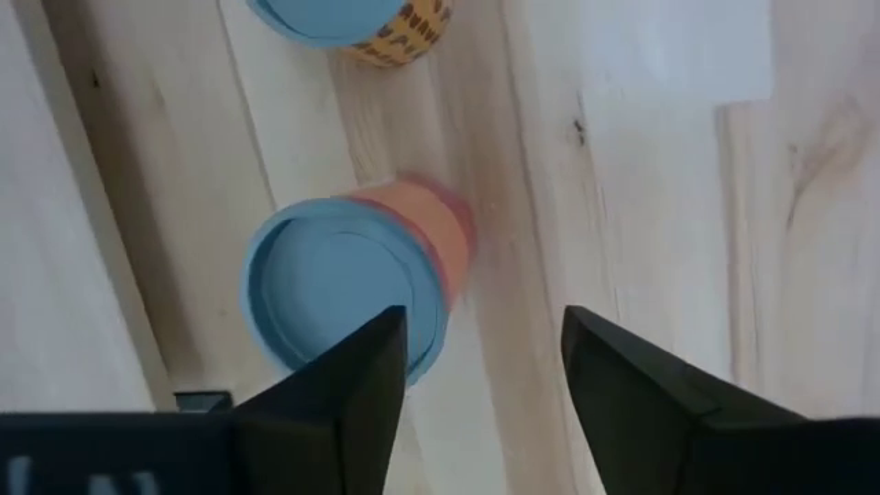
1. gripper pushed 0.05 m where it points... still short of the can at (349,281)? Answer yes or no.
No.
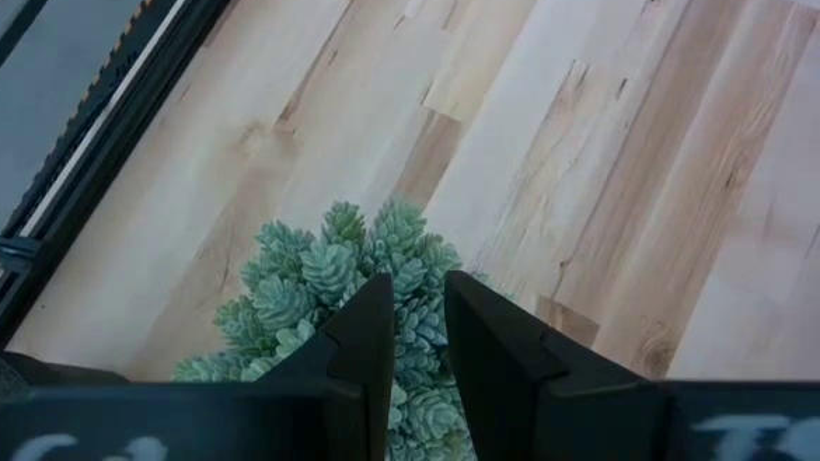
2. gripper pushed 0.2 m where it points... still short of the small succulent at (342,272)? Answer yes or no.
No.
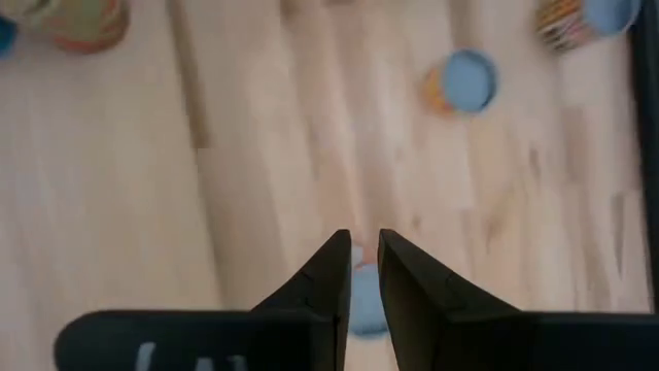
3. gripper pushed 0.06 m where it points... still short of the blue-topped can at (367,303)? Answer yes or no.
Yes.
